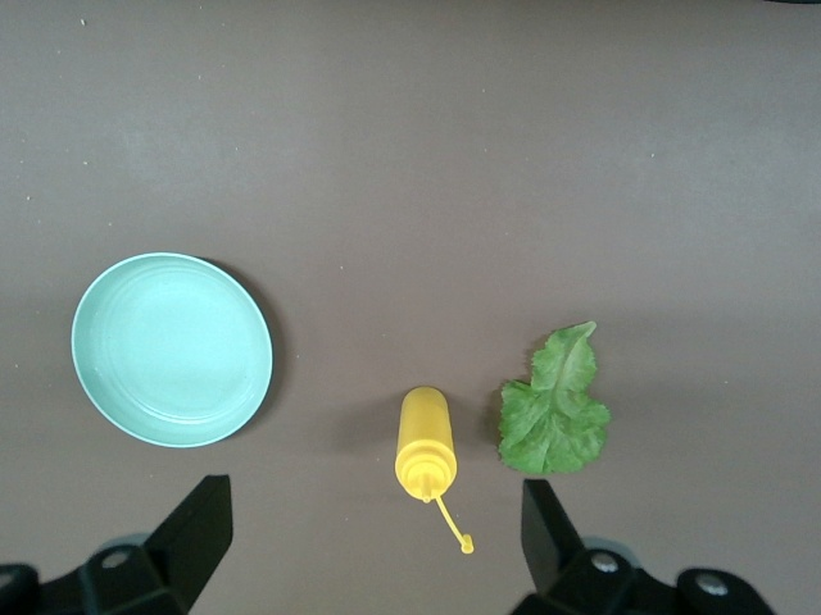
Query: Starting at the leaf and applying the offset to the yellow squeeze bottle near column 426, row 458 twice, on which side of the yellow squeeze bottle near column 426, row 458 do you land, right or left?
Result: left
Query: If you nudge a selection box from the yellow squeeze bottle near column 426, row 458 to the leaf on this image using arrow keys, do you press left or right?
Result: right
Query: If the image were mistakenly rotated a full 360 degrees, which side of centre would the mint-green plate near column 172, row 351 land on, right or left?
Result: left
